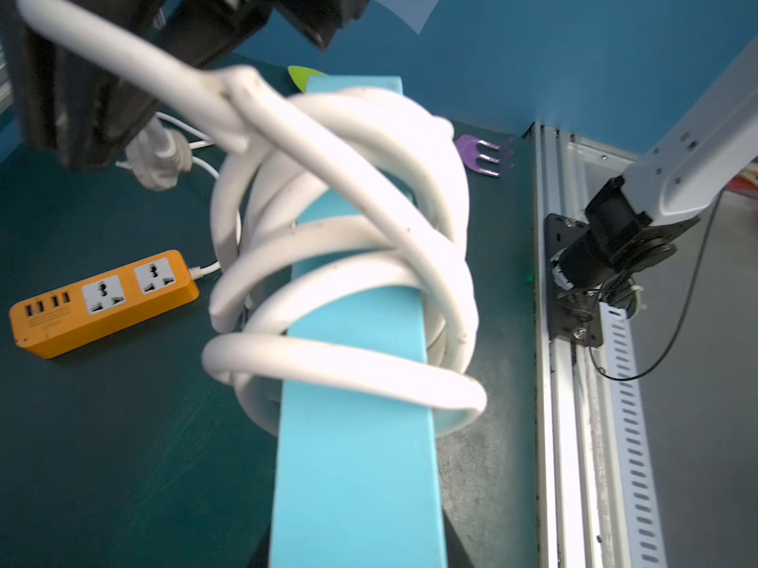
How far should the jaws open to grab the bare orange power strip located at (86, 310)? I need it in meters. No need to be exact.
0.06m
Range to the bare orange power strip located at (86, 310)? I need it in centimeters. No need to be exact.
30cm
